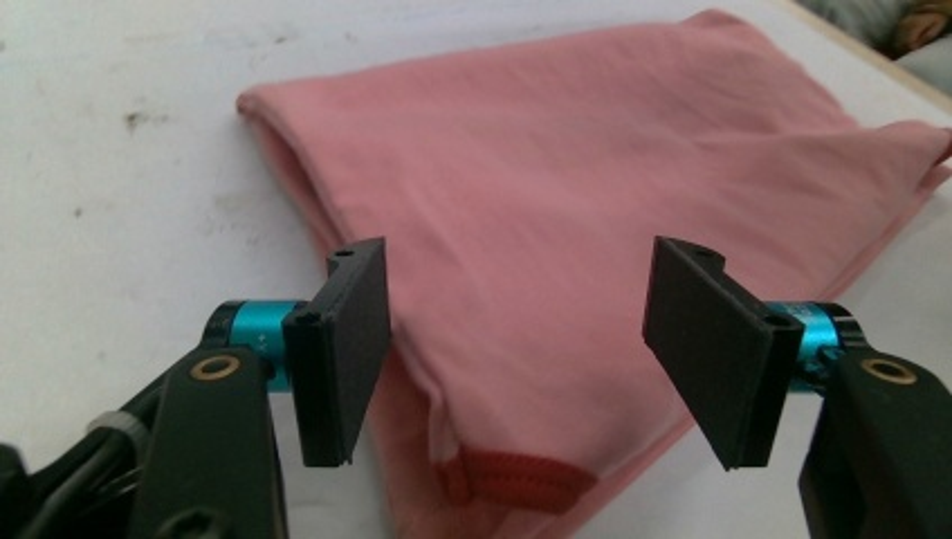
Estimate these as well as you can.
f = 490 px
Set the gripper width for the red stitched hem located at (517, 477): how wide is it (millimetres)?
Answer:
10 millimetres
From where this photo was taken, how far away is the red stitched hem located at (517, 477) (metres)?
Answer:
0.099 metres
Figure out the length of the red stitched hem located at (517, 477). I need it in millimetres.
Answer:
33 millimetres
